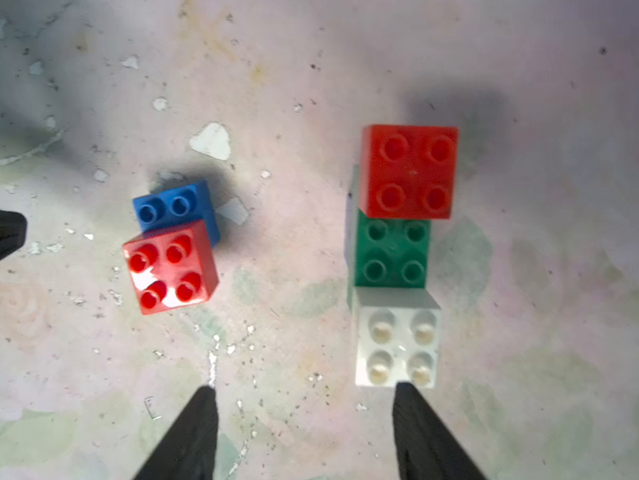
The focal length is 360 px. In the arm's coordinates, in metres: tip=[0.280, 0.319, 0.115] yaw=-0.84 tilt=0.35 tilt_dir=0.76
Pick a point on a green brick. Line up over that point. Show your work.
Green brick: at (392, 242)
Where the gripper would land: (297, 267)
Gap right in the picture ≈ 0.040 m
Gap up in the picture ≈ 0.024 m
Picture right, in the arm's axes = (cos(yaw), sin(yaw)) = (cos(-0.84), sin(-0.84)) = (0.667, -0.745)
Picture up, in the arm's axes = (-sin(yaw), cos(yaw)) = (0.745, 0.667)
Move = gap right * picture right + gap up * picture up = 0.040 * (0.667, -0.745) + 0.024 * (0.745, 0.667) = (0.045, -0.014) m
New position = tip + move = (0.280, 0.319) + (0.045, -0.014) = (0.325, 0.305) m
Length of the move = sqrt(0.045^2 + (-0.014)^2) = 0.047 m
Lined up before the move (within 0.02 m)? 0.047 >= 0.02, so no
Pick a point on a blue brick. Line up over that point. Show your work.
Blue brick: at (181, 205)
Where the gripper would land: (297, 267)
Gap right in the picture ≈ -0.056 m
Gap up in the picture ≈ 0.035 m
Picture right, in the arm's axes = (cos(yaw), sin(yaw)) = (cos(-0.84), sin(-0.84)) = (0.667, -0.745)
Picture up, in the arm's axes = (-sin(yaw), cos(yaw)) = (0.745, 0.667)
Move = gap right * picture right + gap up * picture up = -0.056 * (0.667, -0.745) + 0.035 * (0.745, 0.667) = (-0.011, 0.065) m
New position = tip + move = (0.280, 0.319) + (-0.011, 0.065) = (0.269, 0.384) m
Length of the move = sqrt((-0.011)^2 + 0.065^2) = 0.066 m
Lined up before the move (within 0.02 m)? 0.066 >= 0.02, so no
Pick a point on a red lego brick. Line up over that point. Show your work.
Red lego brick: at (409, 156)
Where the gripper would land: (297, 267)
Gap right in the picture ≈ 0.040 m
Gap up in the picture ≈ 0.058 m
Picture right, in the arm's axes = (cos(yaw), sin(yaw)) = (cos(-0.84), sin(-0.84)) = (0.667, -0.745)
Picture up, in the arm's axes = (-sin(yaw), cos(yaw)) = (0.745, 0.667)
Move = gap right * picture right + gap up * picture up = 0.040 * (0.667, -0.745) + 0.058 * (0.745, 0.667) = (0.070, 0.009) m
New position = tip + move = (0.280, 0.319) + (0.070, 0.009) = (0.350, 0.328) m
Length of the move = sqrt(0.070^2 + 0.009^2) = 0.071 m
Lined up before the move (within 0.02 m)? 0.071 >= 0.02, so no
